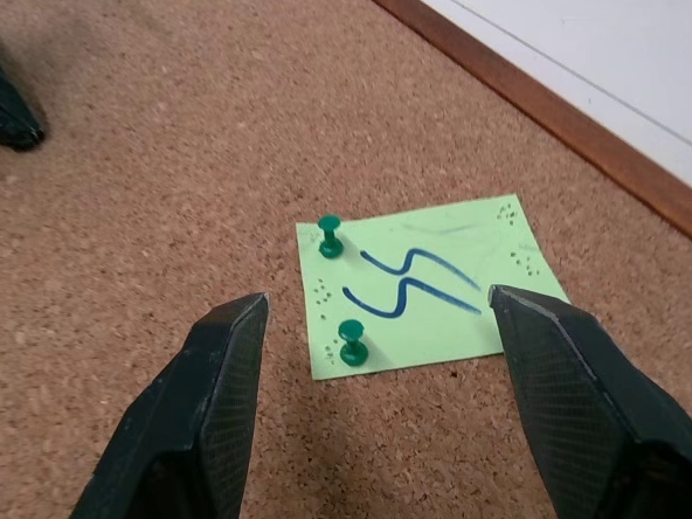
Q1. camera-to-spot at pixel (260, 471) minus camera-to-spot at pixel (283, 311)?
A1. Roughly -2.3 centimetres.

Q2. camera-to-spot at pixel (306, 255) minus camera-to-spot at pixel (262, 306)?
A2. Roughly 3.6 centimetres.

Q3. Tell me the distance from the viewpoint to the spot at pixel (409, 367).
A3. Looks like 12.6 centimetres.

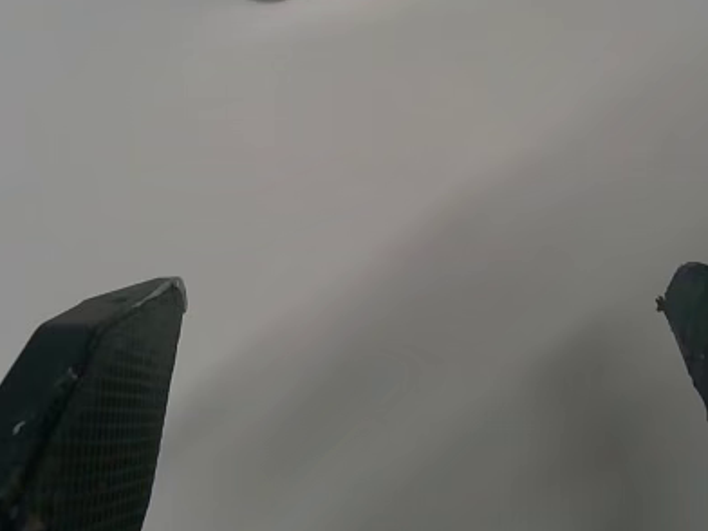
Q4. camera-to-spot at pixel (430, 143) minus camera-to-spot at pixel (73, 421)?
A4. Roughly 11.0 centimetres.

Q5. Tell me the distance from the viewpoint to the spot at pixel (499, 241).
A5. Looks like 16.0 centimetres.

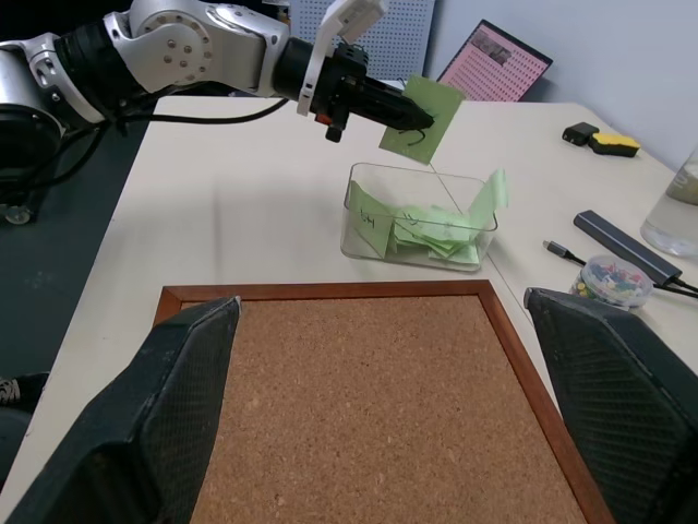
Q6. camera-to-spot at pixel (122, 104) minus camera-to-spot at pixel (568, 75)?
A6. Roughly -55.8 centimetres.

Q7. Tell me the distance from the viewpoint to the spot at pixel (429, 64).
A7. Looks like 152.1 centimetres.

